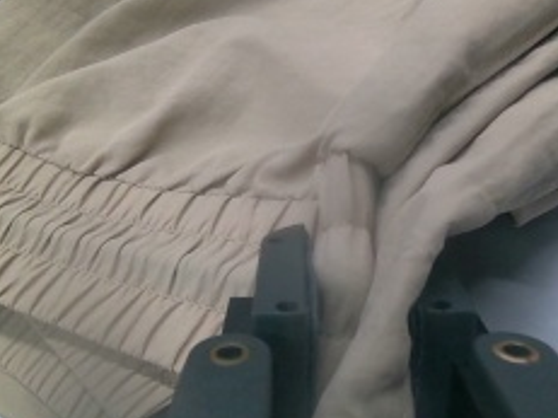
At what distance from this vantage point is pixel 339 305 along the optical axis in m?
0.090

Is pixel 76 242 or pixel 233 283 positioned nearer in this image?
pixel 233 283

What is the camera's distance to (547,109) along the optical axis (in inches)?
3.57

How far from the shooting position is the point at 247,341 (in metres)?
0.072

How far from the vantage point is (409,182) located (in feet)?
0.318

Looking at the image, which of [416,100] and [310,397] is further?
[416,100]

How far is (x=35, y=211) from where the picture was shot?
0.525 feet

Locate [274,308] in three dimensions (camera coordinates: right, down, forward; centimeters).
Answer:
(-0.1, 1.5, 7.8)

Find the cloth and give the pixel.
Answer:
[269,95]

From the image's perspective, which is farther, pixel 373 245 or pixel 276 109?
pixel 276 109

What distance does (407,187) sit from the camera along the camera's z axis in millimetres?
97

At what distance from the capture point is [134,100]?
18.7cm

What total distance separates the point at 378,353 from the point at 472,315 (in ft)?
0.049

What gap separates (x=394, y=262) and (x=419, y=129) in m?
0.028

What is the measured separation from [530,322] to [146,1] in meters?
0.183

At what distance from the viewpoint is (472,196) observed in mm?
86

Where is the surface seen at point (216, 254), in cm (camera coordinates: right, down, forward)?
(-1.4, 1.1, 12.2)

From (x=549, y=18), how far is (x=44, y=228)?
0.136 m

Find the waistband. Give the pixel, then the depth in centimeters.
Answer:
(90,235), 14.5 centimeters
